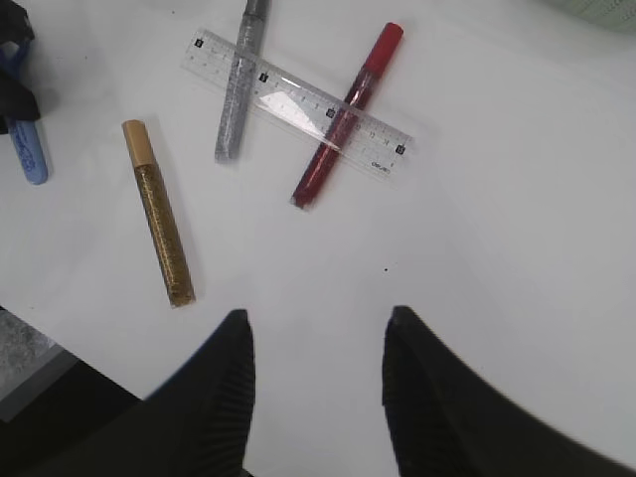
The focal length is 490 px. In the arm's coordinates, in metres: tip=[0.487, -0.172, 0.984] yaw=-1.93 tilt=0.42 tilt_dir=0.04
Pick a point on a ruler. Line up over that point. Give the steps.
Ruler: at (379, 148)
Going straight down, the gripper lands at: (361, 246)
Offset right in the picture: about 0.011 m
Offset up in the picture: about 0.062 m
Picture right, in the arm's axes = (cos(yaw), sin(yaw)) = (cos(-1.93), sin(-1.93)) = (-0.352, -0.936)
Picture up, in the arm's axes = (-sin(yaw), cos(yaw)) = (0.936, -0.352)
Move = offset right * picture right + offset up * picture up = 0.011 * (-0.352, -0.936) + 0.062 * (0.936, -0.352) = (0.054, -0.032) m
New position = tip + move = (0.487, -0.172) + (0.054, -0.032) = (0.541, -0.204) m
Distance to move = sqrt(0.054^2 + (-0.032)^2) = 0.063 m
Lined up already (within 0.02 m)? 0.063 >= 0.02, so no
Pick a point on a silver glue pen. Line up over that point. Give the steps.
Silver glue pen: at (252, 25)
Going straight down, the gripper lands at: (361, 246)
Offset right in the picture: about -0.071 m
Offset up in the picture: about 0.143 m
Picture right, in the arm's axes = (cos(yaw), sin(yaw)) = (cos(-1.93), sin(-1.93)) = (-0.352, -0.936)
Picture up, in the arm's axes = (-sin(yaw), cos(yaw)) = (0.936, -0.352)
Move = offset right * picture right + offset up * picture up = -0.071 * (-0.352, -0.936) + 0.143 * (0.936, -0.352) = (0.159, 0.016) m
New position = tip + move = (0.487, -0.172) + (0.159, 0.016) = (0.646, -0.156) m
Distance to move = sqrt(0.159^2 + 0.016^2) = 0.160 m
Lined up already (within 0.02 m)? 0.160 >= 0.02, so no
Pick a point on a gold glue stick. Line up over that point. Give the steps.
Gold glue stick: at (151, 186)
Going straight down, the gripper lands at: (361, 246)
Offset right in the picture: about -0.140 m
Offset up in the picture: about 0.039 m
Picture right, in the arm's axes = (cos(yaw), sin(yaw)) = (cos(-1.93), sin(-1.93)) = (-0.352, -0.936)
Picture up, in the arm's axes = (-sin(yaw), cos(yaw)) = (0.936, -0.352)
Move = offset right * picture right + offset up * picture up = -0.140 * (-0.352, -0.936) + 0.039 * (0.936, -0.352) = (0.086, 0.117) m
New position = tip + move = (0.487, -0.172) + (0.086, 0.117) = (0.573, -0.055) m
Distance to move = sqrt(0.086^2 + 0.117^2) = 0.145 m
Lined up already (within 0.02 m)? 0.145 >= 0.02, so no
